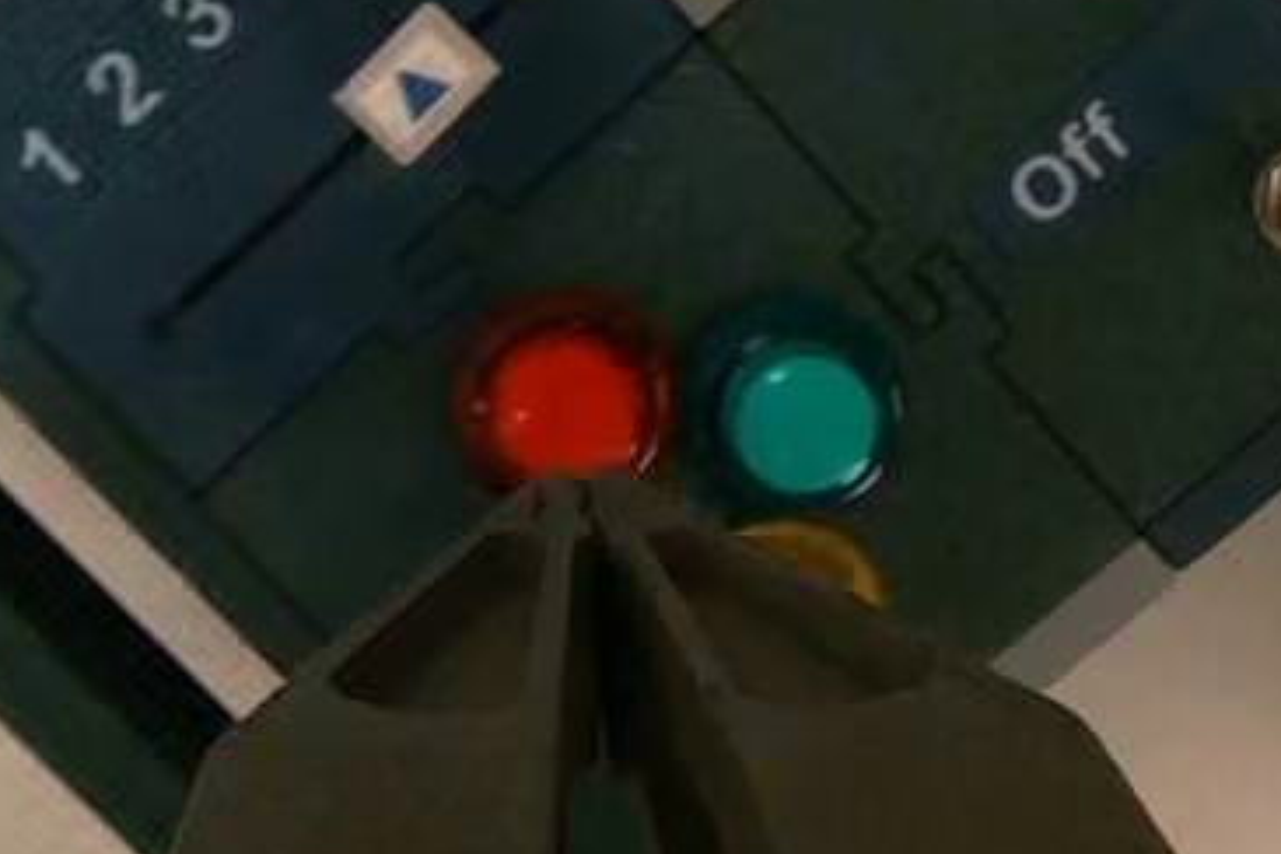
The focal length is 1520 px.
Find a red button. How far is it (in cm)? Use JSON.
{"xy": [568, 362], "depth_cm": 21.1}
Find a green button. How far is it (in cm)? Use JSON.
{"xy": [792, 414], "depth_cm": 21.1}
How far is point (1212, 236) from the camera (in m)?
0.216
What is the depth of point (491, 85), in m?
0.212
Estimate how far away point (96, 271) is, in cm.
21.6
